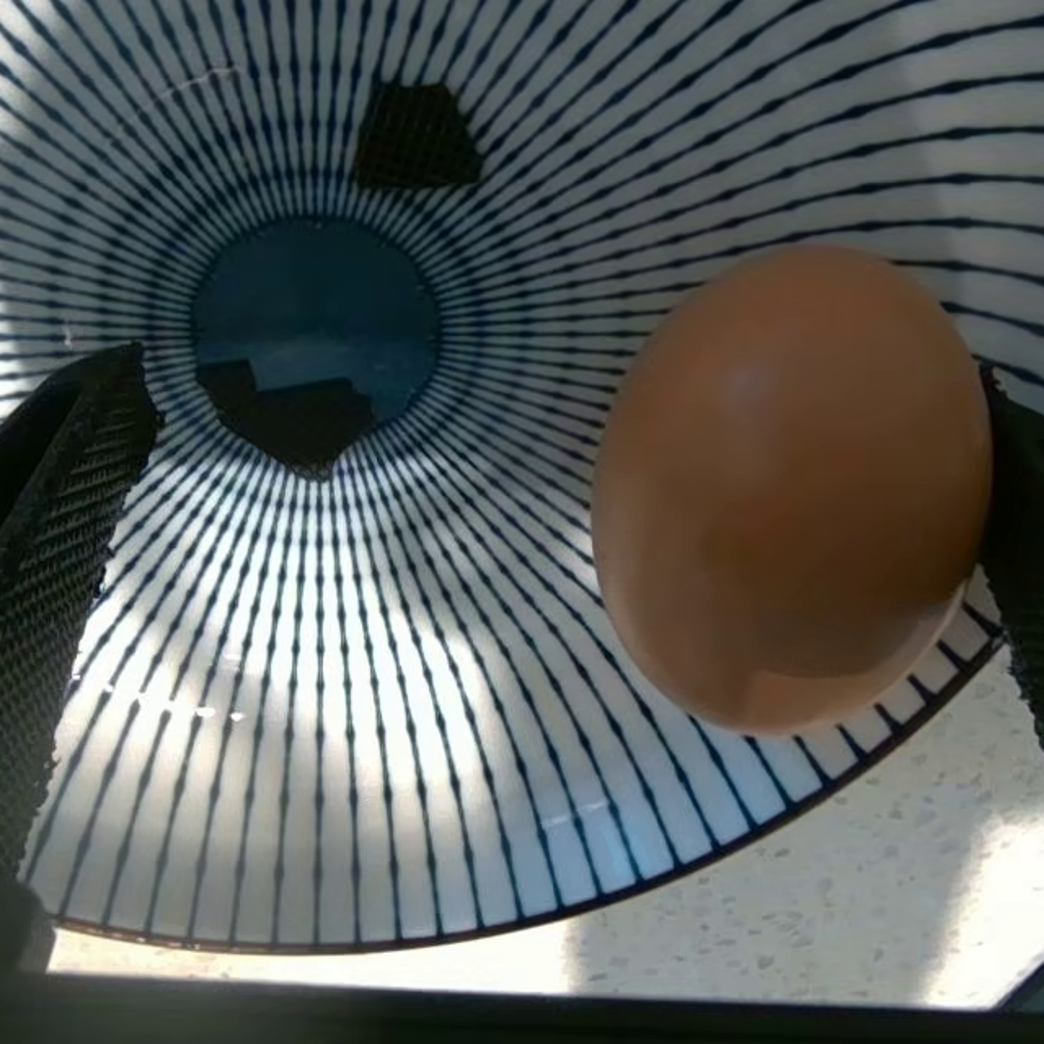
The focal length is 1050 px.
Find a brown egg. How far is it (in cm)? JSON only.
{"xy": [836, 527], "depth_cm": 10.4}
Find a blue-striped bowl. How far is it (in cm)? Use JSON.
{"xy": [2, 84], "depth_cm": 12.1}
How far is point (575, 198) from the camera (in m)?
0.131
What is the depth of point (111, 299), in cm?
13.4
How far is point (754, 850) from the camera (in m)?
0.201
